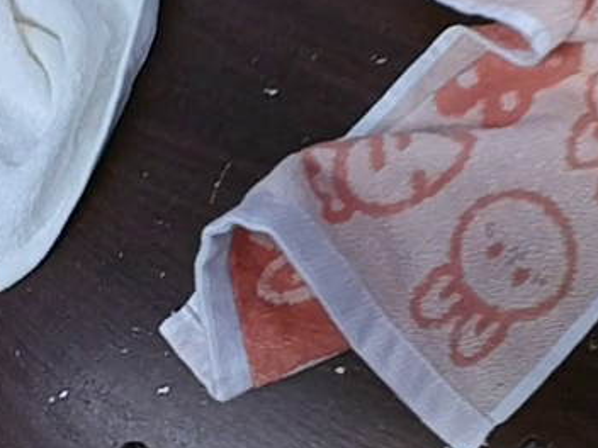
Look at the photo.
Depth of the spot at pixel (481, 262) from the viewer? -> The spot at pixel (481, 262) is at a depth of 19.6 cm.
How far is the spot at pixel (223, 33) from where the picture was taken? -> The spot at pixel (223, 33) has a depth from the camera of 24.9 cm.
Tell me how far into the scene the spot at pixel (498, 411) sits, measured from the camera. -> The picture puts the spot at pixel (498, 411) at a depth of 19.0 cm.
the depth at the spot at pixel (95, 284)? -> In camera coordinates, the spot at pixel (95, 284) has a depth of 23.9 cm.
